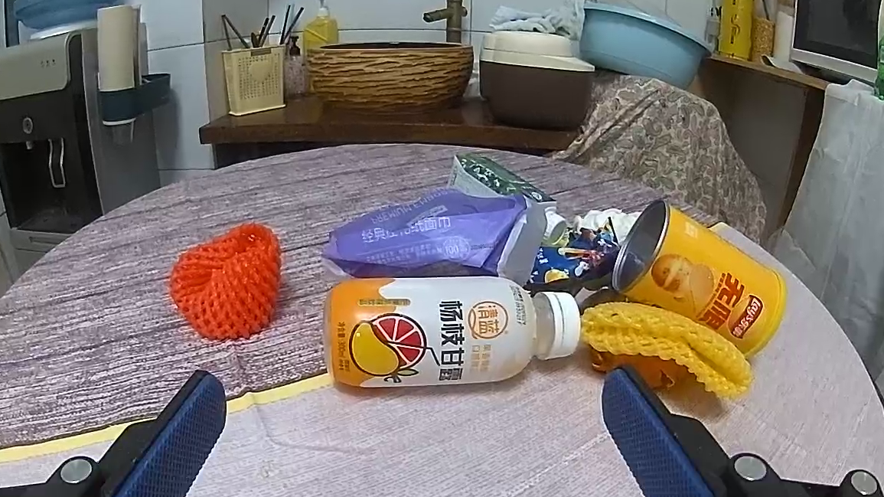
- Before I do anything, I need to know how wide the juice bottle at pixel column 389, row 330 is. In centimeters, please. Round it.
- 6 centimeters
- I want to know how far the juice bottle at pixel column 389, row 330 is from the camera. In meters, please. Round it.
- 0.23 meters
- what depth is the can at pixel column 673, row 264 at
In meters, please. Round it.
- 0.25 meters
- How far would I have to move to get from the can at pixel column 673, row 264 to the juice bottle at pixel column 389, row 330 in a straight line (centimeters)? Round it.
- 17 centimeters
